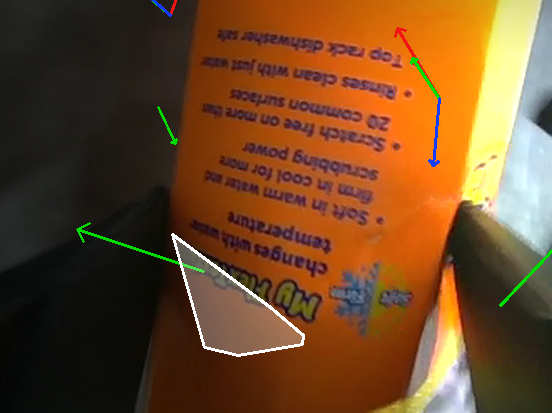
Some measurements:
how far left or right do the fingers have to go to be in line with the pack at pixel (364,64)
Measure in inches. right 0.4 inches
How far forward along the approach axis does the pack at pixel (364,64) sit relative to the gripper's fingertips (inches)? around 0.2 inches
